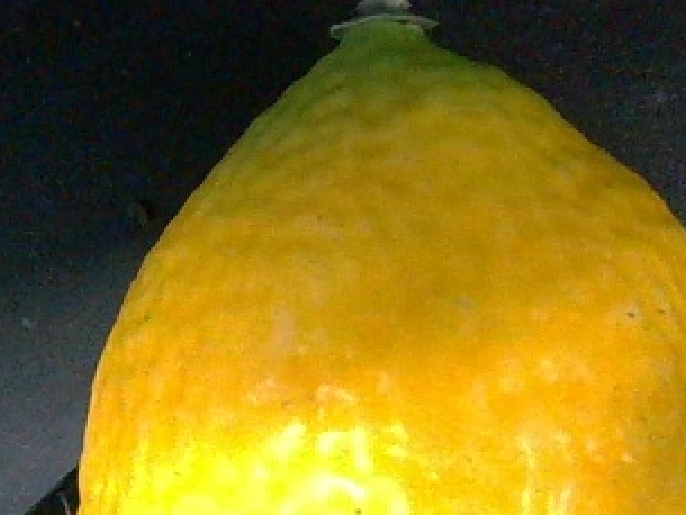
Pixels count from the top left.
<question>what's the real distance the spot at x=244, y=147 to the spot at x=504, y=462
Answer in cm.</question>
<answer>3.5</answer>
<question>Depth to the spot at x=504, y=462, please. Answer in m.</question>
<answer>0.061</answer>
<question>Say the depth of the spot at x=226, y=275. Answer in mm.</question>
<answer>68</answer>
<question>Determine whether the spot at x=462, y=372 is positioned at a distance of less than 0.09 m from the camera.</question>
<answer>yes</answer>
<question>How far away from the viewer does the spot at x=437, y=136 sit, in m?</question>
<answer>0.069</answer>
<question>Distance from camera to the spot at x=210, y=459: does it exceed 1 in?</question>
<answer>yes</answer>
